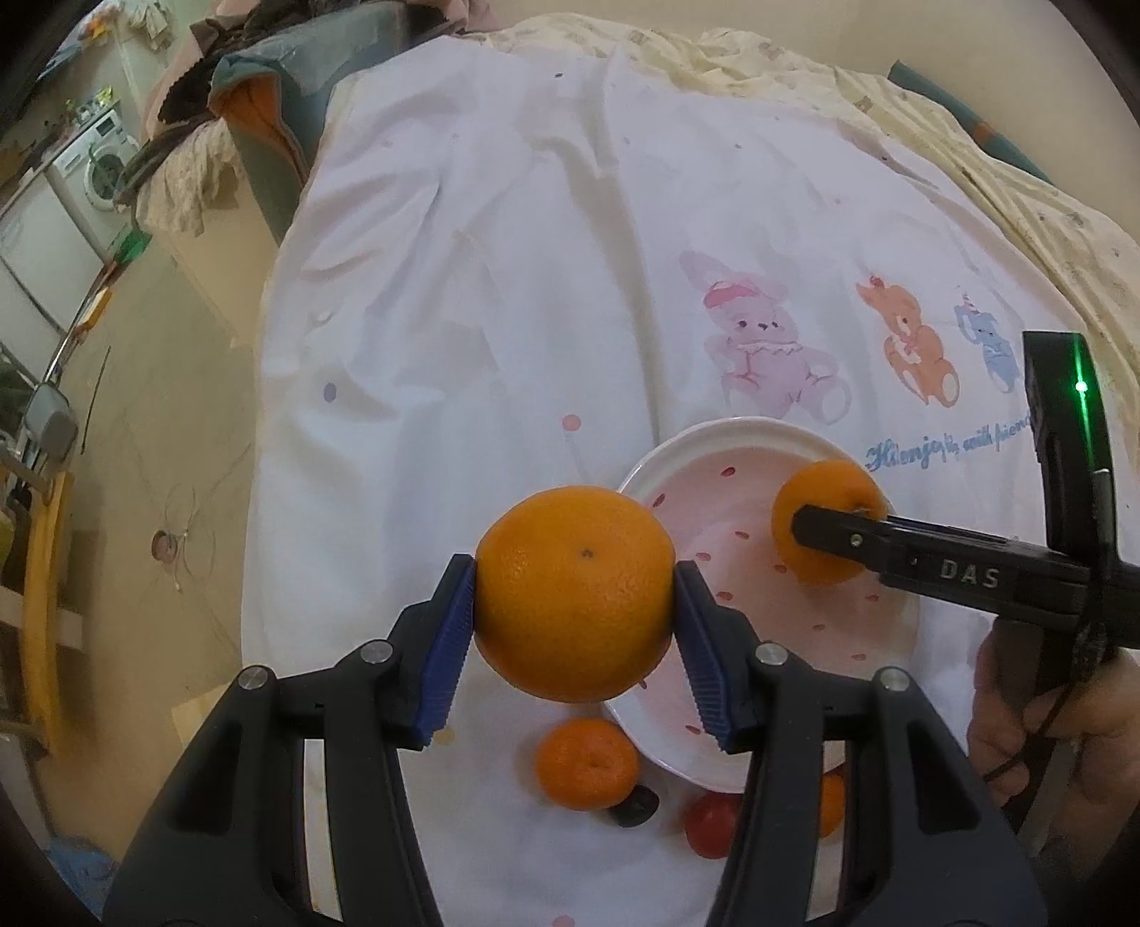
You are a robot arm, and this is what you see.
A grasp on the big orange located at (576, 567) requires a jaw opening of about 0.050 metres.
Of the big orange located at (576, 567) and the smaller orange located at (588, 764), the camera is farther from the smaller orange.
